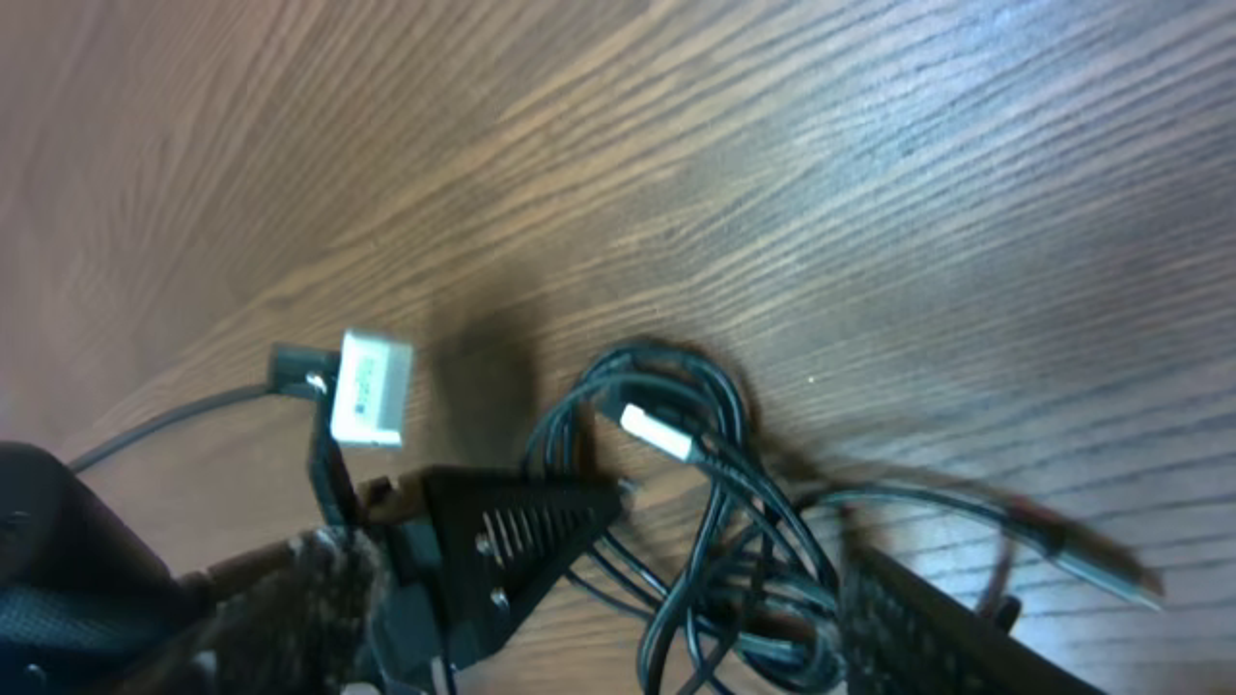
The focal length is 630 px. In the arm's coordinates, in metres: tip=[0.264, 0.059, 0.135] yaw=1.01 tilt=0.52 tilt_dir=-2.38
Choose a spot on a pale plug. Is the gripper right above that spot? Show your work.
Pale plug: at (657, 429)
Going straight down, the gripper lands at: (820, 336)
Gap right in the image ~ -0.054 m
Gap up in the image ~ -0.042 m
Image right, in the arm's axes = (cos(yaw), sin(yaw)) = (cos(1.01), sin(1.01)) = (0.532, 0.847)
Image up, in the arm's axes = (-sin(yaw), cos(yaw)) = (-0.847, 0.532)
Move = gap right * image right + gap up * image up = -0.054 * (0.532, 0.847) + (-0.042) * (-0.847, 0.532) = (0.007, -0.068) m
Goal = tip + move = (0.264, 0.059) + (0.007, -0.068) = (0.271, -0.009) m
Distance to move = sqrt(0.007**2 + (-0.068)**2) = 0.068 m
Lined up (within 0.02 m)? 0.068 >= 0.02, so no
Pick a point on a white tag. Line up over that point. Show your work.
White tag: at (371, 387)
Going straight down, the gripper lands at: (820, 336)
Gap right in the image ~ -0.131 m
Gap up in the image ~ -0.017 m
Image right, in the arm's axes = (cos(yaw), sin(yaw)) = (cos(1.01), sin(1.01)) = (0.532, 0.847)
Image up, in the arm's axes = (-sin(yaw), cos(yaw)) = (-0.847, 0.532)
Move = gap right * image right + gap up * image up = -0.131 * (0.532, 0.847) + (-0.017) * (-0.847, 0.532) = (-0.055, -0.120) m
Goal = tip + move = (0.264, 0.059) + (-0.055, -0.120) = (0.209, -0.061) m
Distance to move = sqrt((-0.055)**2 + (-0.120)**2) = 0.132 m
Lined up before moving (within 0.02 m)? 0.132 >= 0.02, so no
